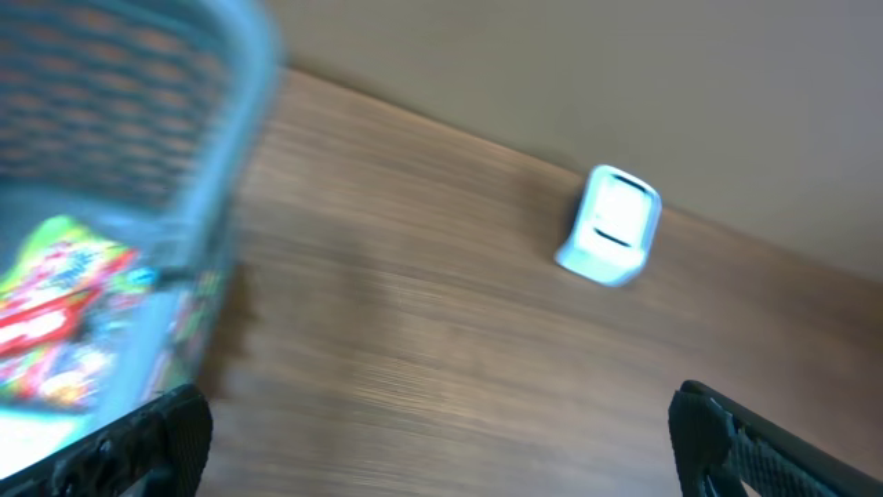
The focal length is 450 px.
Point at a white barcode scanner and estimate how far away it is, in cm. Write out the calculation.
Position in the image: (604, 250)
Opposite edges: (592, 280), (635, 176)
Apparent span = √((635 − 592)² + (280 − 176)²) = 113 px
Real span ≈ 14.1 cm
Distance = focal length × real span ÷ apparent span = 450 × 14.1 ÷ 113 = 56.2 cm
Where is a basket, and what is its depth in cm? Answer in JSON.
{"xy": [140, 76], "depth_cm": 28.8}
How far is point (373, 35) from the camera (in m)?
0.53
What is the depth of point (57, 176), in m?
0.39
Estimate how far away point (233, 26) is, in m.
0.22
